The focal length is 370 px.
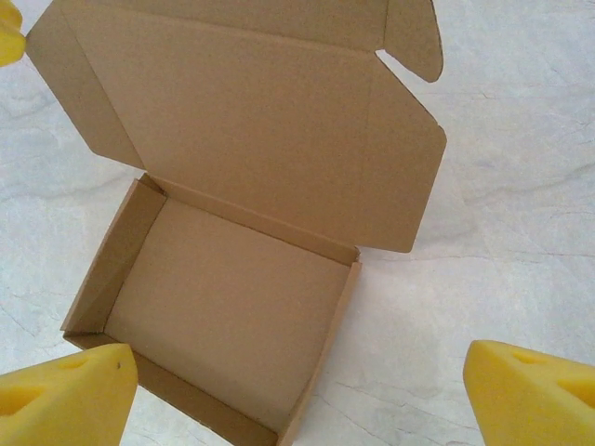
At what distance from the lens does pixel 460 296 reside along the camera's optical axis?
0.265 meters

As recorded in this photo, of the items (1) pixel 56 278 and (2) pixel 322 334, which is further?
(1) pixel 56 278

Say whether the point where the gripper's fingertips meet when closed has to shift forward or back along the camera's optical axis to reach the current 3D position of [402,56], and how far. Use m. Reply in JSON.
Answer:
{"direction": "forward", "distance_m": 0.042}

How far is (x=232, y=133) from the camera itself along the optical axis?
0.211m

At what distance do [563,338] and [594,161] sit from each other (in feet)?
0.433

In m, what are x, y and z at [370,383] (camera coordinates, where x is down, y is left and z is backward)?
(0.116, -0.056, -0.265)

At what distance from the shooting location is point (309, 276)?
0.973 ft

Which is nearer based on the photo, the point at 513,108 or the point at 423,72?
the point at 423,72

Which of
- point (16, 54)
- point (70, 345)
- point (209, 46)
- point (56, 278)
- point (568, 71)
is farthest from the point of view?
point (56, 278)

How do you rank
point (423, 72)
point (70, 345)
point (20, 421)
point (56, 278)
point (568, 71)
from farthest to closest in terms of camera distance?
1. point (56, 278)
2. point (70, 345)
3. point (568, 71)
4. point (423, 72)
5. point (20, 421)

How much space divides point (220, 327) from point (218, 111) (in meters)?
0.181

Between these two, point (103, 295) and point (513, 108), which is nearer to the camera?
point (513, 108)

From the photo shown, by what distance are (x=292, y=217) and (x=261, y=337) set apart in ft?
0.339

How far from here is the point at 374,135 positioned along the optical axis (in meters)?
0.167

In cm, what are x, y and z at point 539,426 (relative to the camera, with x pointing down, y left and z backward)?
(3.7, -4.6, -6.7)

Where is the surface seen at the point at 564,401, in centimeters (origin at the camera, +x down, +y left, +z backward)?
(3.1, -4.7, -6.2)

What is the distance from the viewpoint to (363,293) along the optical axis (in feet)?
0.927

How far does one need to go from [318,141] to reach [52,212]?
0.333 m

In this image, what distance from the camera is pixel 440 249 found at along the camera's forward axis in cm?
27.7

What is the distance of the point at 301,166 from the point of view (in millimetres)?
209

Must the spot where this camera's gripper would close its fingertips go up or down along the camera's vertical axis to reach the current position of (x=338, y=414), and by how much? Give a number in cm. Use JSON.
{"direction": "down", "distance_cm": 10.4}

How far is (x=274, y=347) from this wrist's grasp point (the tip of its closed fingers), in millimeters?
206

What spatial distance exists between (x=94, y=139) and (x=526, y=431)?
1.025 feet

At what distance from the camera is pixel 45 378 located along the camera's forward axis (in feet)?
0.241

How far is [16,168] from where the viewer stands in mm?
413

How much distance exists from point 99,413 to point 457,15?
0.387m

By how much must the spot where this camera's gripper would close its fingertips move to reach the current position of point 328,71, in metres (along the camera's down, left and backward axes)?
(-0.099, -0.013, -0.059)
